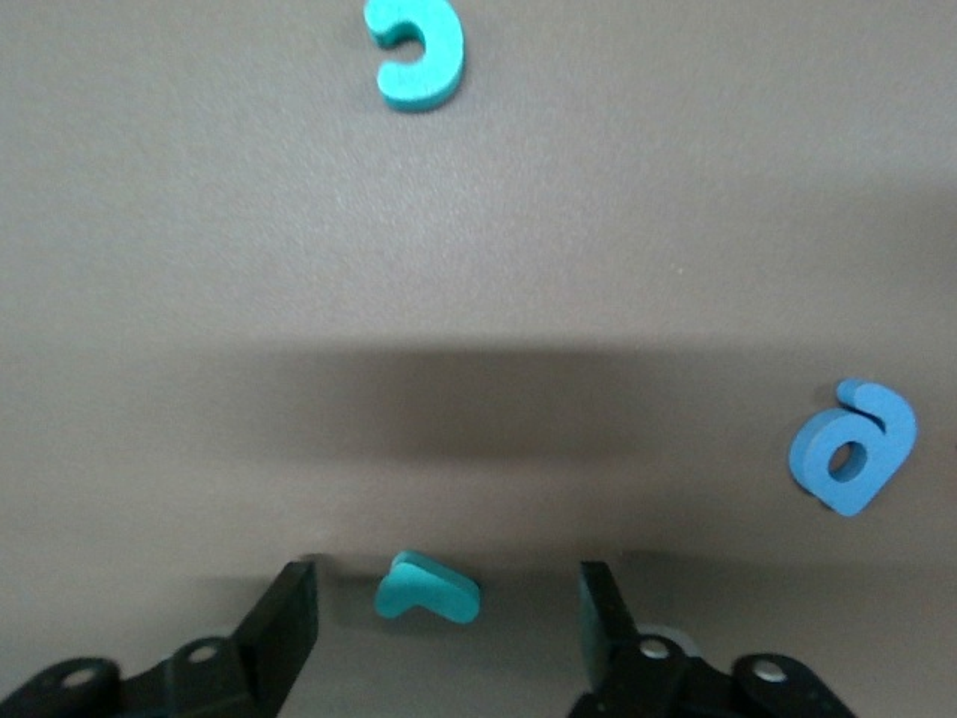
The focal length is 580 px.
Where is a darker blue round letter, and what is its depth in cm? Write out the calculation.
Pixel: (856, 446)
Edges: (810, 493), (898, 393)
Span in the image = √((898 − 810)² + (493 − 393)²) = 133 px
Real span ≈ 3.4 cm
Depth = focal length × real span / span in the image = 580 × 3.4 / 133 = 14.8 cm
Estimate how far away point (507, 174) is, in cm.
14.3
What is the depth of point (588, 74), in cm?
14.0
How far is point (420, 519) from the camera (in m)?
0.154
